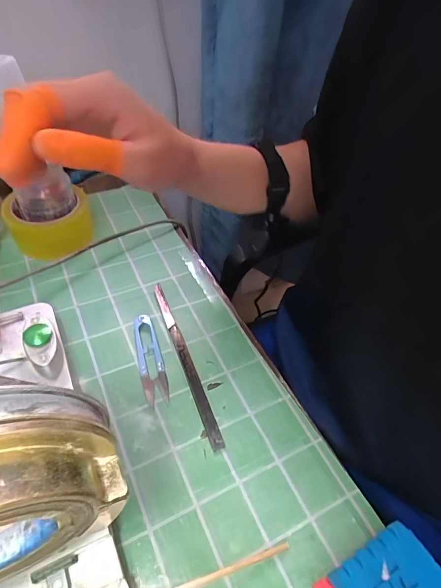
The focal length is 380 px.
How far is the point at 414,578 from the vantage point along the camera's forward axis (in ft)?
0.85

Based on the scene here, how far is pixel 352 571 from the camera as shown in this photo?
0.26 m

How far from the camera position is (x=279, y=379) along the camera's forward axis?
0.38 metres

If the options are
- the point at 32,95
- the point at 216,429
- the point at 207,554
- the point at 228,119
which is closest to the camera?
the point at 32,95

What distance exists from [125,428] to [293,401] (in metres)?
0.16

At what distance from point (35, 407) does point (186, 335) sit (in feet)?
0.84

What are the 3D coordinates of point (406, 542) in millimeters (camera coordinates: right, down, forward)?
(134, 180, 273)

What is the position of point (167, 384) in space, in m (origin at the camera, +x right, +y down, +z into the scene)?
(-0.052, 0.089, 0.368)

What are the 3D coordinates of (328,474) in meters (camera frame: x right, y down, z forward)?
(0.092, 0.154, 0.322)

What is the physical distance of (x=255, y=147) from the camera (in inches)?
14.71

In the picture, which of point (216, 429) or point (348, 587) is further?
point (216, 429)

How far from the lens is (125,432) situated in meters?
0.33

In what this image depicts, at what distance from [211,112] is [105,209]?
0.825 feet

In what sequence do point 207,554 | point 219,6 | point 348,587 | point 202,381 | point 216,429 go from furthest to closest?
point 219,6
point 202,381
point 216,429
point 207,554
point 348,587

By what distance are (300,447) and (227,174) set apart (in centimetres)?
25.0

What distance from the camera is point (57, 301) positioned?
42.5 cm

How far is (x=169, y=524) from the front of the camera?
29.2 cm

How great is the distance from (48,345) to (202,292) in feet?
0.58

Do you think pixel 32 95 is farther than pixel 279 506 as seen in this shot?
No

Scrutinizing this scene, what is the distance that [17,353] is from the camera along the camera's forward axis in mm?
356

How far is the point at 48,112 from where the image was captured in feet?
0.74

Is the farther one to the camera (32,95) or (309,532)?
(309,532)

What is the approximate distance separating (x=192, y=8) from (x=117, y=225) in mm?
328
